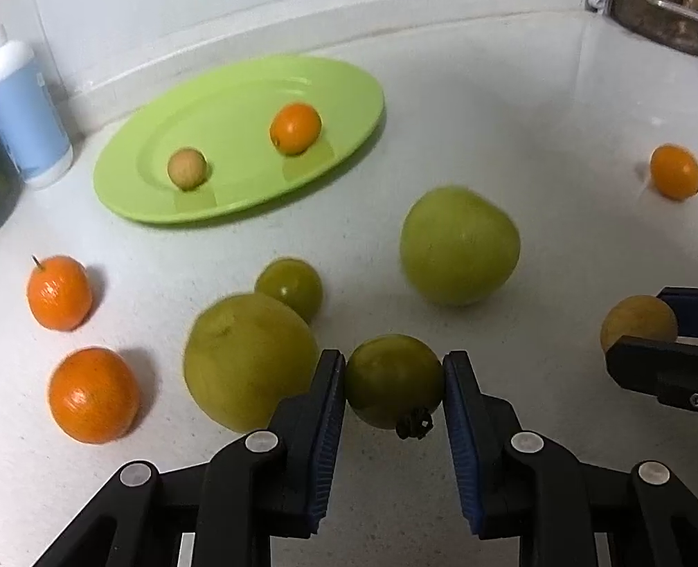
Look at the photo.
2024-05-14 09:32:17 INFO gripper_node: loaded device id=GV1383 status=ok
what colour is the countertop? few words White or light grey
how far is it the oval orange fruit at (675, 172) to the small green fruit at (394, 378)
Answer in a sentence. Measured in 3D, the distance from the oval orange fruit at (675, 172) to the small green fruit at (394, 378) is 8.6 in.
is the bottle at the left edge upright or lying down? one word Upright
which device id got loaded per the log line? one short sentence The loaded device id is GV1383.
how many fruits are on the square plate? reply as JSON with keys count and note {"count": 2, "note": "the plate is oval, not square"}
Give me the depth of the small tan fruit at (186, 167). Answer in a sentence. The z-distance from the camera to the small tan fruit at (186, 167) is 9.6 in.
